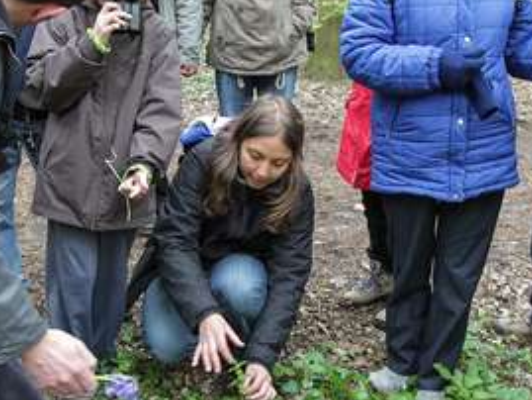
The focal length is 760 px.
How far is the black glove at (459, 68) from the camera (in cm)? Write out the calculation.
Edges: (439, 63), (484, 63)
True span ≈ 17.7 cm
Apparent span = 484 - 439 = 45 px
Distance = focal length · true span / apparent span = 760 · 17.7 / 45 = 298.9 cm
